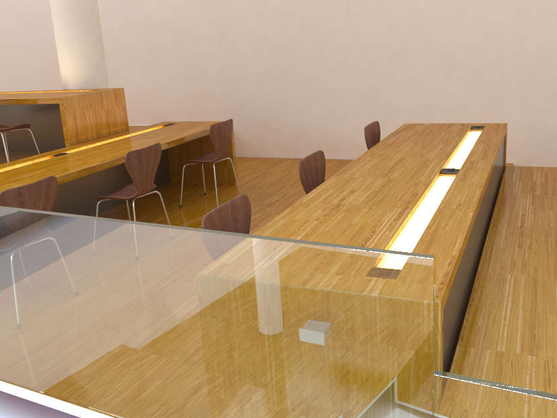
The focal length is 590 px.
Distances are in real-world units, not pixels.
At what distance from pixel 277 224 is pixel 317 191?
0.51m

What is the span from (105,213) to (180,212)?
2.16 feet

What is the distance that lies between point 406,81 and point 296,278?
4731 mm

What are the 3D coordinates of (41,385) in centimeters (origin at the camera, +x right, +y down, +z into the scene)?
(-95, 70, 238)

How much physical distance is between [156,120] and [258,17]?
6.12 feet

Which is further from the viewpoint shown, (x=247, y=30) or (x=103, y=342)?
(x=247, y=30)

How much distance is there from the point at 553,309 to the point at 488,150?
58.3 inches

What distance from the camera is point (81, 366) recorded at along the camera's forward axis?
7.28 feet

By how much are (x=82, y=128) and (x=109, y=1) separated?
9.88ft

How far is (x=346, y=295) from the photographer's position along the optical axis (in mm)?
1601

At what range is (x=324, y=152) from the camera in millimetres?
6544

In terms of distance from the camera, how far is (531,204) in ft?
11.3

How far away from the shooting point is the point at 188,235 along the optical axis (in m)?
1.80

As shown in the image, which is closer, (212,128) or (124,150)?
(124,150)

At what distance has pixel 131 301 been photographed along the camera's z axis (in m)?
2.00

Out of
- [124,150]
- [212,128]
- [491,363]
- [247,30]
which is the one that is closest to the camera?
[491,363]

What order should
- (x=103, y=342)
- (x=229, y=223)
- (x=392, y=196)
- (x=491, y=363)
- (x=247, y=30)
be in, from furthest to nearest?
(x=247, y=30)
(x=392, y=196)
(x=229, y=223)
(x=103, y=342)
(x=491, y=363)

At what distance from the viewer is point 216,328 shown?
1851 mm

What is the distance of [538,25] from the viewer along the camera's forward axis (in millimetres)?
5370

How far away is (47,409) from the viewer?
2.64 m

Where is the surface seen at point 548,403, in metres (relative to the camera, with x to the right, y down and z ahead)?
(0.64, 0.46, 1.42)

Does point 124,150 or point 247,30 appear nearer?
point 124,150

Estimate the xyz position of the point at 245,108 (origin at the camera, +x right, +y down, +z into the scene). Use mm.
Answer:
(-384, -1152, 6779)
